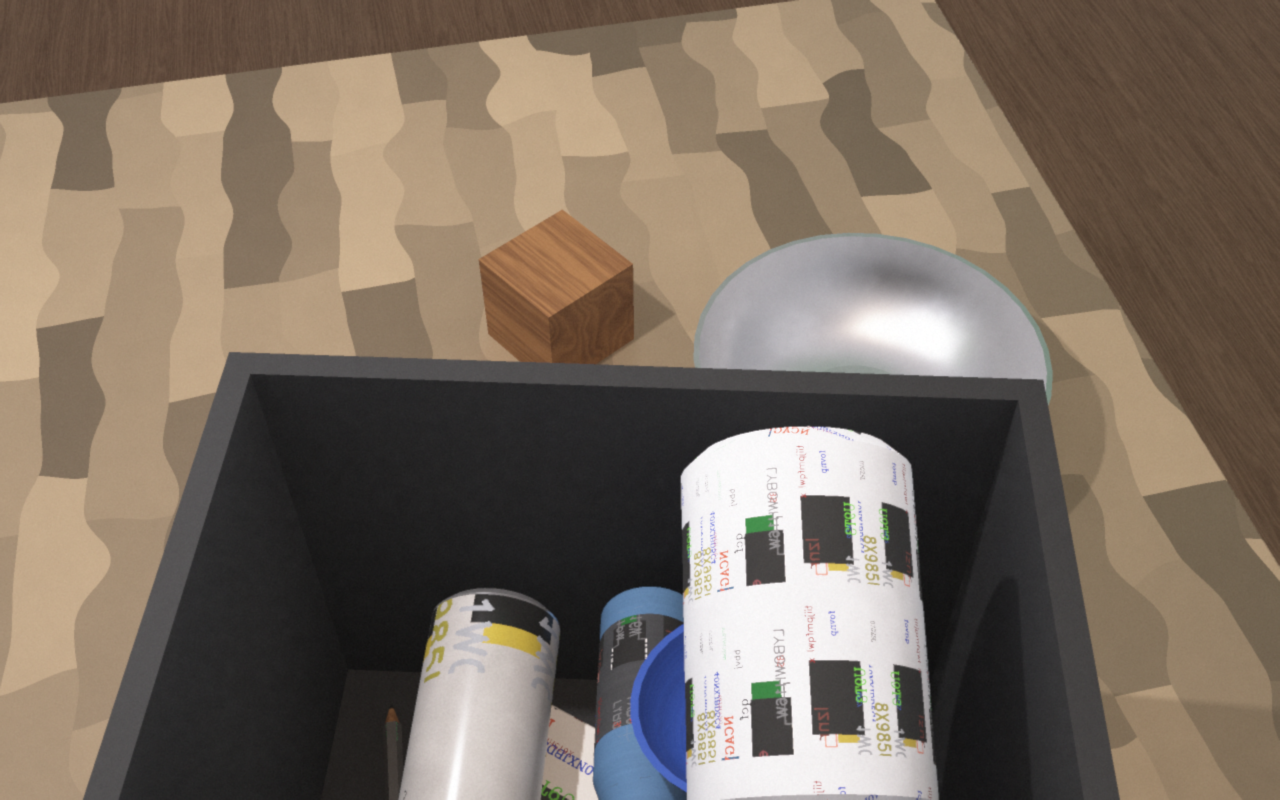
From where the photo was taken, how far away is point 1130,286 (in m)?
2.091

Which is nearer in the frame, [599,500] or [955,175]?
[599,500]

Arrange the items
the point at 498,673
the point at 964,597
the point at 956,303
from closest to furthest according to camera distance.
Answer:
1. the point at 498,673
2. the point at 964,597
3. the point at 956,303

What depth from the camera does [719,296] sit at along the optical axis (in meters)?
0.767

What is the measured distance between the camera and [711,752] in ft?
1.387

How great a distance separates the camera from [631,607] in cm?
57.6

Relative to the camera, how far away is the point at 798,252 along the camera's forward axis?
2.608ft

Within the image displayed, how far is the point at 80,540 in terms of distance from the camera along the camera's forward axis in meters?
0.729

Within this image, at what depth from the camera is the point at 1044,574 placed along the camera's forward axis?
0.455 meters

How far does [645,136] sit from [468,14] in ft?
5.676

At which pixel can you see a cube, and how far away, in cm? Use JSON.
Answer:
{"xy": [558, 294], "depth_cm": 75.8}

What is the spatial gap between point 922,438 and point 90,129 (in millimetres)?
675

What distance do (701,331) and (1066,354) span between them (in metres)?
0.225

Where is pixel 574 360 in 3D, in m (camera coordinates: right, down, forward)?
(-0.037, -0.022, 0.789)

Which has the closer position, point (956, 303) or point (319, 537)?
point (319, 537)

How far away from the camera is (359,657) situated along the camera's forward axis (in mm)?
666

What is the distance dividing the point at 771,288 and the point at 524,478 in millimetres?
290

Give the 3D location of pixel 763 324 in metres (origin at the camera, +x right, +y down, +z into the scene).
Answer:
(0.071, -0.043, 0.796)
